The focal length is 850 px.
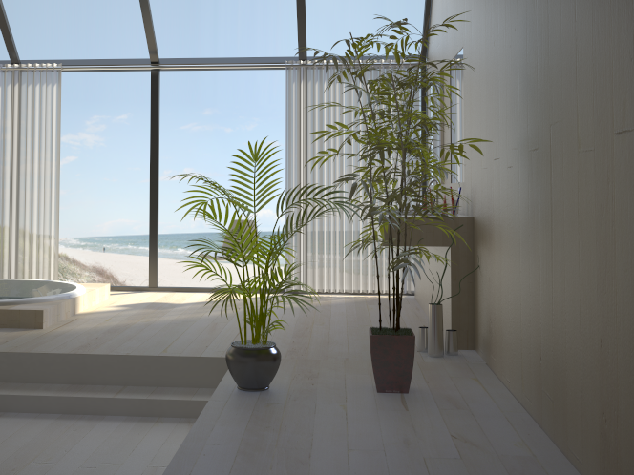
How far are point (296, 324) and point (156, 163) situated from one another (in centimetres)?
255

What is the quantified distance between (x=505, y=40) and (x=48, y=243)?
5.08 m

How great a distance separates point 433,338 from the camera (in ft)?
15.9

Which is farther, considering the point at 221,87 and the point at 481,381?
the point at 221,87

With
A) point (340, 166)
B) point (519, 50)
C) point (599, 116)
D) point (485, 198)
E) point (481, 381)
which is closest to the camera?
point (599, 116)

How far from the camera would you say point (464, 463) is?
3002 millimetres

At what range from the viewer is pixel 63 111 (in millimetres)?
16962

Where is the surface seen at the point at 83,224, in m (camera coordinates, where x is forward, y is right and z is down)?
(17.29, -4.84, -0.26)

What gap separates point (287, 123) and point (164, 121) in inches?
419

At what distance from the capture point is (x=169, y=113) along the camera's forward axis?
17.7 m

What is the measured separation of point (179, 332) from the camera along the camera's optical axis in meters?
5.54

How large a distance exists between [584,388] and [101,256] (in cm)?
1555

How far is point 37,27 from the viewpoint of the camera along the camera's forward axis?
1661cm

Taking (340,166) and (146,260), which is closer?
(340,166)

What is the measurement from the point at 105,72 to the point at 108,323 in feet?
40.9

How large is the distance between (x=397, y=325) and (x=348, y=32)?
47.4 ft

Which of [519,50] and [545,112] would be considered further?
[519,50]

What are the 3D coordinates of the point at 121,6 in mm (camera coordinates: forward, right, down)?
(17306, -4132, -4893)

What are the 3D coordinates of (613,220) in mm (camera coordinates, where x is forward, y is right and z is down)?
(2514, 850, -52)

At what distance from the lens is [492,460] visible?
3.04 meters

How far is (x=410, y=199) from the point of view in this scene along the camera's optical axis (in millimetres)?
7527

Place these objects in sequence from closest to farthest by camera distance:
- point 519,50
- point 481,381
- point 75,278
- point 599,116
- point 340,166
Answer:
point 599,116 < point 519,50 < point 481,381 < point 340,166 < point 75,278

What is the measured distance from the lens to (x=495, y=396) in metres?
3.97
